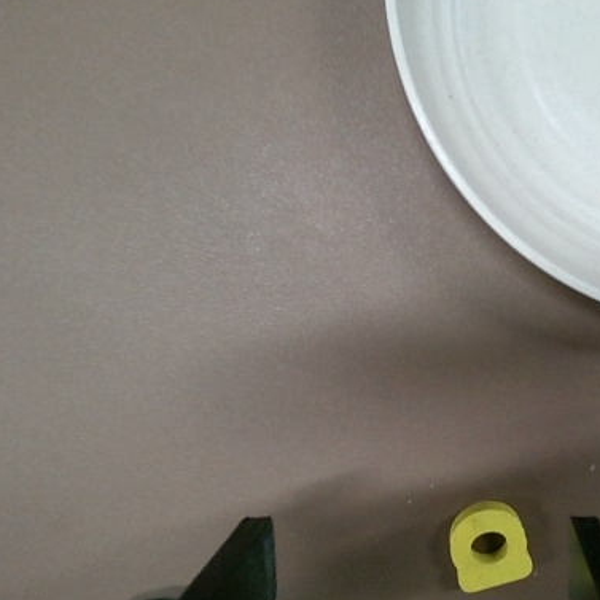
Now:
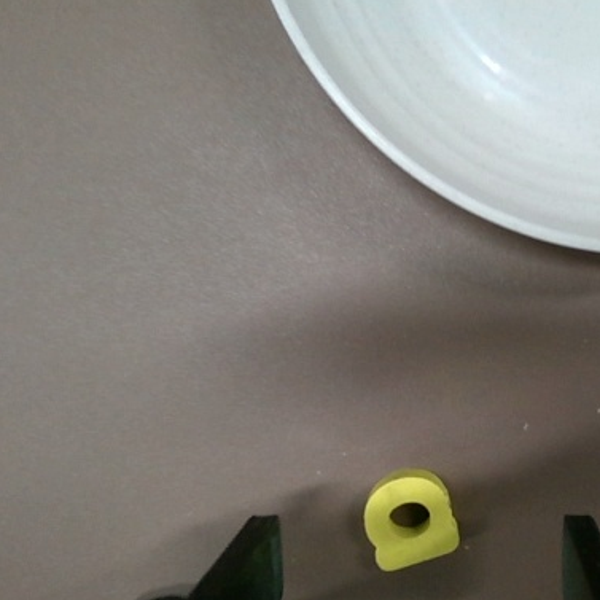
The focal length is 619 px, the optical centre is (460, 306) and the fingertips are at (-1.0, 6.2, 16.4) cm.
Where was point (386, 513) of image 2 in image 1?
[470, 541]
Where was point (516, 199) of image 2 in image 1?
[580, 262]
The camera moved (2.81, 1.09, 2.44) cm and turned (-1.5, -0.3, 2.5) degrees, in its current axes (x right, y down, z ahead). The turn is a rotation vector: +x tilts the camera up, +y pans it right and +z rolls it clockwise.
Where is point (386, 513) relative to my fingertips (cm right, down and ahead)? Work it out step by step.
In image 1: (470, 541)
Lens distortion: small
Corrected for the turn = (470, 541) rotated by (1.5, 0.3, -2.5) degrees = (483, 522)
Shift in x = 483 − 386 = 97 px
Pixels from centre = 483 − 460 = 23 px
Depth = (focal length × move right − pixels from centre × move ahead) ÷ shift = (619 × 2.81 − 23 × 2.44) ÷ 97 = (1739.39 − 56.12) ÷ 97 = 1683.27 ÷ 97 = 17.4 cm
Right of the camera = (x − centre x) × depth ÷ focal length = (386 − 460) × 17.4 ÷ 619 = -2.1 cm
Down from the camera = (y − centre y) × depth ÷ focal length = (513 − 306) × 17.4 ÷ 619 = 5.8 cm
From the fingertips = (right, down, depth) − fingertips = (-2.1, 5.8, 17.4) − (-1.0, 6.2, 16.4) = (-1.1, -0.4, 1.0) cm
Would closing now pinch that exact spot? maybe
